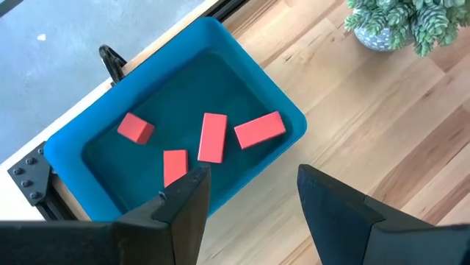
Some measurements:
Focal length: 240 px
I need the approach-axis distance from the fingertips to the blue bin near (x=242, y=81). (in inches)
9.8 inches from the fingertips.
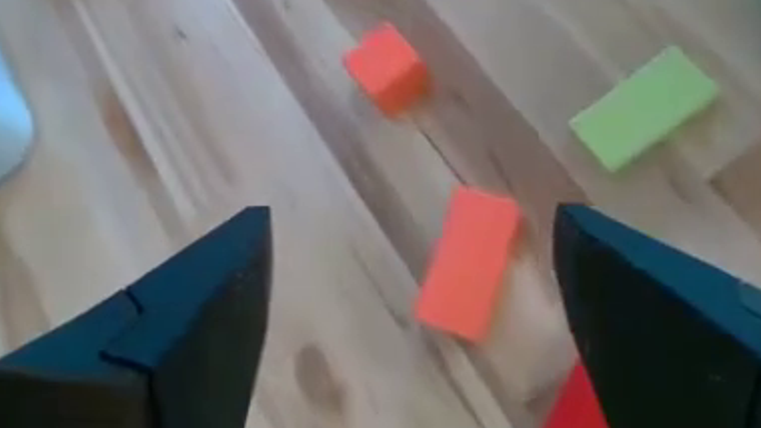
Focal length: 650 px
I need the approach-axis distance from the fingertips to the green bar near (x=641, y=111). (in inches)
7.0 inches from the fingertips.
